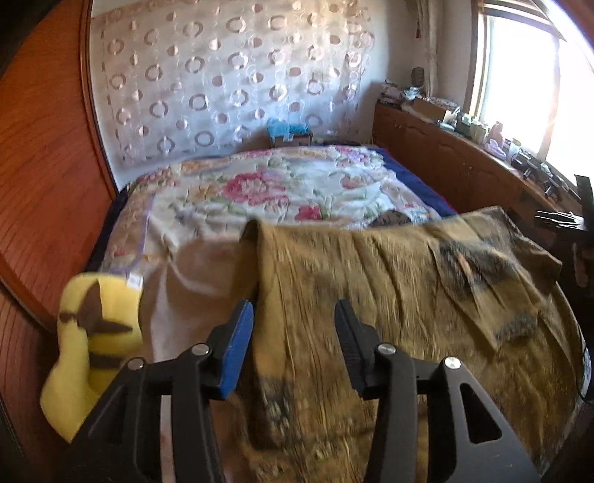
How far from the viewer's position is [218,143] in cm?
164.8

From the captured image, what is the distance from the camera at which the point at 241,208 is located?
81.5 cm

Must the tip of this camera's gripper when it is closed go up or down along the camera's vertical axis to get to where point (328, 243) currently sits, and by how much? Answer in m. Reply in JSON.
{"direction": "up", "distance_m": 0.038}

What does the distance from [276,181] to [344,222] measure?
39.5 centimetres

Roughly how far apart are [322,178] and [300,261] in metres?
0.874

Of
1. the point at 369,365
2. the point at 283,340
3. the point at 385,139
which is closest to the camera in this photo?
the point at 369,365

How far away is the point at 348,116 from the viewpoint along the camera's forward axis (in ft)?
5.813

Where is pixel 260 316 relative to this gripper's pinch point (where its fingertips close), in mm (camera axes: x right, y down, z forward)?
(-25, 15, 27)

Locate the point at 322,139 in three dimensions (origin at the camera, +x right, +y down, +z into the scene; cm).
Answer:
(24.3, -92.7, 181.4)

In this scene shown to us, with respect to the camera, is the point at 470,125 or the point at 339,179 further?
the point at 470,125

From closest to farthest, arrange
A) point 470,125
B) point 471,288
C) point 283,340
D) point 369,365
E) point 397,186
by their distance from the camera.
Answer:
1. point 369,365
2. point 283,340
3. point 471,288
4. point 397,186
5. point 470,125

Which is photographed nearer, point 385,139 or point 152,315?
point 152,315

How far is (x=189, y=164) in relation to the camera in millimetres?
1050

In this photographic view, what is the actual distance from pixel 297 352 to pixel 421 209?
0.909 metres

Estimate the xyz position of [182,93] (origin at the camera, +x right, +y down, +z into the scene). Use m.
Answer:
(-0.837, -1.142, 1.263)

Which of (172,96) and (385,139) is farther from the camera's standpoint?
(385,139)

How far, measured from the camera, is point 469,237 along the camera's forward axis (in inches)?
11.65

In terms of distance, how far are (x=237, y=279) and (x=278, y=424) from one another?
0.121 meters

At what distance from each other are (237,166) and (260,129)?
0.847 metres

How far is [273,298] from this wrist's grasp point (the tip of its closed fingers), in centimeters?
4.3

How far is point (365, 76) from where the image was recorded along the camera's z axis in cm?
153.3

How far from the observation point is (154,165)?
1.554m

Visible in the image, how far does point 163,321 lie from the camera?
0.172 metres

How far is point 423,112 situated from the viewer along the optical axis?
4.386 ft

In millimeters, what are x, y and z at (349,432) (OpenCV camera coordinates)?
(41, 139, 125)

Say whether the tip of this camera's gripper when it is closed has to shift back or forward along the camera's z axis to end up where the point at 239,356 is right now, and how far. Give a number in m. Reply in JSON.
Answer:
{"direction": "back", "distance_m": 0.048}

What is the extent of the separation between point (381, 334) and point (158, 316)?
0.206 m
